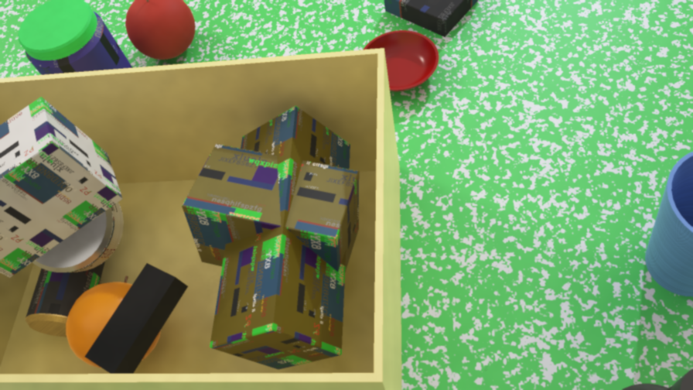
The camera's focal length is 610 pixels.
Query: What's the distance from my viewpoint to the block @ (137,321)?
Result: ~480 mm
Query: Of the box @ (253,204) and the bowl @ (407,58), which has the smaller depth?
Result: the box
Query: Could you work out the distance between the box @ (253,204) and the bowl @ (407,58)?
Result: ~317 mm
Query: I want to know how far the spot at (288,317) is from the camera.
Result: ~424 mm
